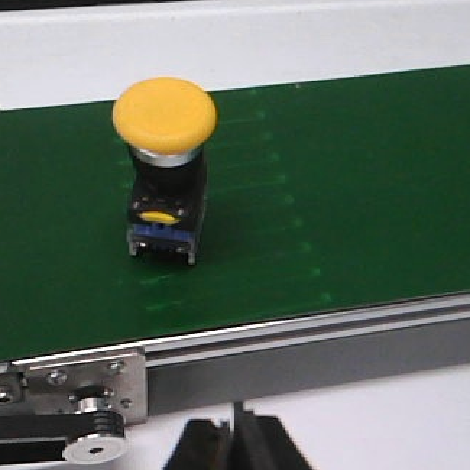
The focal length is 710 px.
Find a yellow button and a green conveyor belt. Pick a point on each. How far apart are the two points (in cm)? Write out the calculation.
Yellow button: at (164, 116), depth ≈ 26.4 cm
Green conveyor belt: at (366, 190), depth ≈ 34.8 cm
Offset across the image ≈ 9.3 cm
Depth offset = 34.8 − 26.4 = 8.4 cm
Total distance = √(offset across the image² + depth offset²) = √(9.3² + 8.4²) = 12.5 cm
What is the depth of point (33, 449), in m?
0.301
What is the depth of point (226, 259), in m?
0.320
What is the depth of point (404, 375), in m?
0.371
